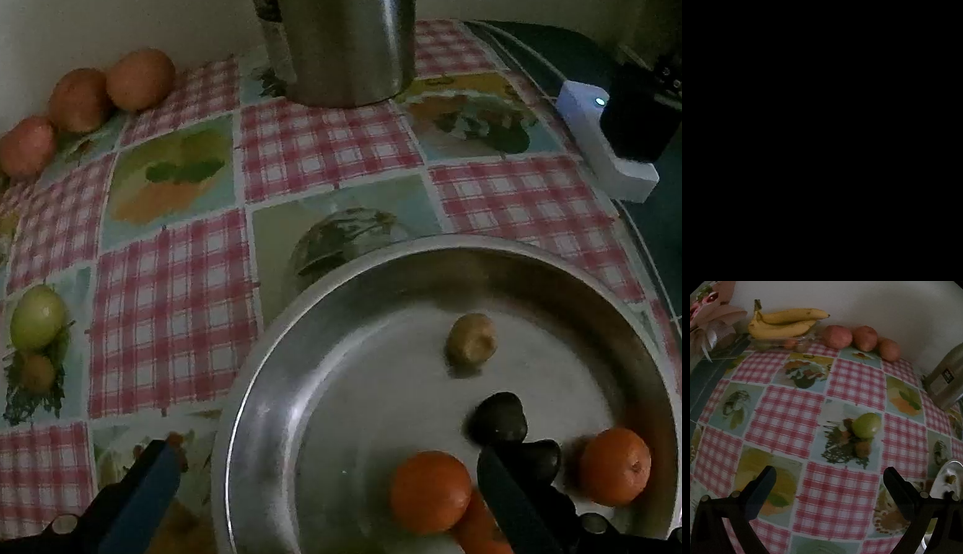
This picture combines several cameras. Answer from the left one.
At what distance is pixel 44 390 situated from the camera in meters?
0.192

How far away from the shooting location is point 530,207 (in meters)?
0.227

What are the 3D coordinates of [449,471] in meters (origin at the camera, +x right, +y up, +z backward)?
(0.044, -0.076, -0.133)

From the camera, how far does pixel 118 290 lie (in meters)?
0.229

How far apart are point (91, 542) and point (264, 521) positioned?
0.361ft

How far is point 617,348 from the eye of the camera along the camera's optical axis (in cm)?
15.9

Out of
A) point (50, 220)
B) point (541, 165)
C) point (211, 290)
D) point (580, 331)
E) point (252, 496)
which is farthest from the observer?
point (50, 220)

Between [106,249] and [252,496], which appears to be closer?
[252,496]

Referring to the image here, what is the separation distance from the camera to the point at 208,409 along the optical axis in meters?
0.186

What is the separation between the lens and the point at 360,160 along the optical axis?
25.6 cm

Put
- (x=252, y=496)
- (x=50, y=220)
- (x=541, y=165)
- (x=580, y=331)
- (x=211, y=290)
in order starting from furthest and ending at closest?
1. (x=50, y=220)
2. (x=541, y=165)
3. (x=211, y=290)
4. (x=580, y=331)
5. (x=252, y=496)

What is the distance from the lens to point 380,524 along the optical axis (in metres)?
0.150

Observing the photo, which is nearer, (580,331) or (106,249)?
(580,331)

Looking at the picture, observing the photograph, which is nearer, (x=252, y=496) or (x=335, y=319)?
(x=252, y=496)

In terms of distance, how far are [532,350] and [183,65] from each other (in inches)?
17.17

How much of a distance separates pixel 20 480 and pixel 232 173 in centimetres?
27.8

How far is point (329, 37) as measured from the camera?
0.239 m

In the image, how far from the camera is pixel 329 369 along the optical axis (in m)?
0.184

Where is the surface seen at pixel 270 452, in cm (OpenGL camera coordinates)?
(-3.3, -8.1, -16.2)

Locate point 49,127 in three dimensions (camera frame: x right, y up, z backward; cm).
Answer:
(-32.1, 18.7, -31.3)

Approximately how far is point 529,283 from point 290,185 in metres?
0.162

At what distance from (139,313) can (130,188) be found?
0.395ft
